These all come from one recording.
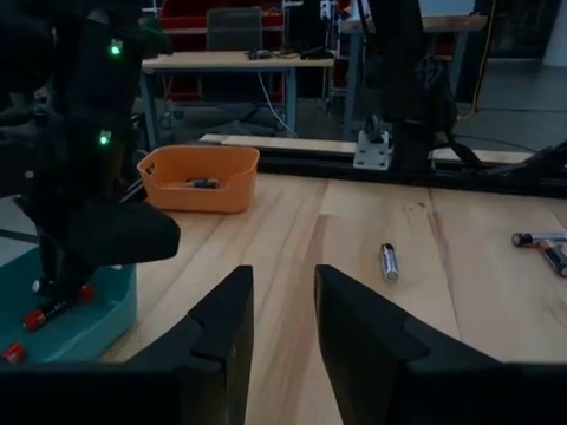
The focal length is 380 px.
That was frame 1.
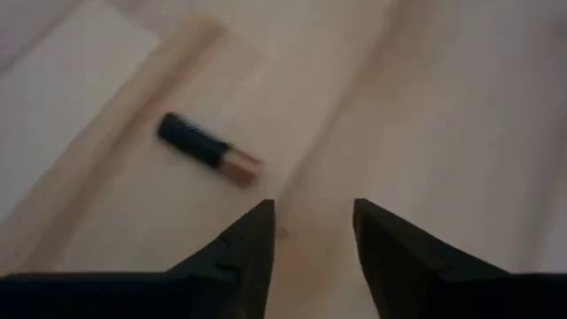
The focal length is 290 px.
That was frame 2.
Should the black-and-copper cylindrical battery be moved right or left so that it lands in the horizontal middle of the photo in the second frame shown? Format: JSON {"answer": "right"}
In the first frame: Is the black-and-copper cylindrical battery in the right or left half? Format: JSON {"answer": "right"}
